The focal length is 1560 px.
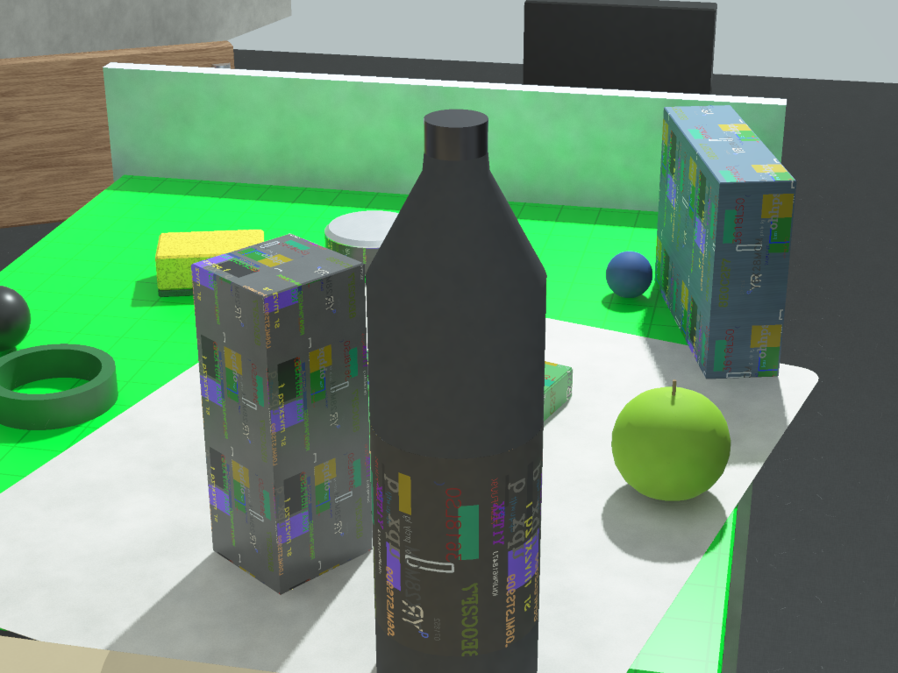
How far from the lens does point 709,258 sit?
1.154 metres

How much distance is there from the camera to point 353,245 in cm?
135.4

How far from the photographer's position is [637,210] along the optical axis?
60.01 inches

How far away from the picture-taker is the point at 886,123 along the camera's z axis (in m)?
4.895

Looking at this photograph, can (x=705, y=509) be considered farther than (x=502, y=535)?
Yes

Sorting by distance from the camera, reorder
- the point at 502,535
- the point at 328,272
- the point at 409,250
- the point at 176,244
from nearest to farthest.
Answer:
the point at 409,250 → the point at 502,535 → the point at 328,272 → the point at 176,244

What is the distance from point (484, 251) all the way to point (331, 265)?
0.179 metres

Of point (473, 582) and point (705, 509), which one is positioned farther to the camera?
point (705, 509)

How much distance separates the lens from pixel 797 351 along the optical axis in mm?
3357

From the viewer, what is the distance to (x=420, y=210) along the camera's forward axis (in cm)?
72.8

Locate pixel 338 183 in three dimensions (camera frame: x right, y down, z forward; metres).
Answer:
(-0.111, -0.155, 1.582)

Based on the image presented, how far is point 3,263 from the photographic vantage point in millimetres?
3841

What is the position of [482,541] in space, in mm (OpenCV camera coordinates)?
(17, 102, 772)

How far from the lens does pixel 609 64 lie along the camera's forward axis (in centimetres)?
385.4

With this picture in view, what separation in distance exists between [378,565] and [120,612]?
0.611 ft

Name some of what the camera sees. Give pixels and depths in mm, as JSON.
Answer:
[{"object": "box", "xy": [285, 407], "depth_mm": 877}]

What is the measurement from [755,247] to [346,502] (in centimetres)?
38.7

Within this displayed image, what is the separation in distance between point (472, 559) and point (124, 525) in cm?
30.8
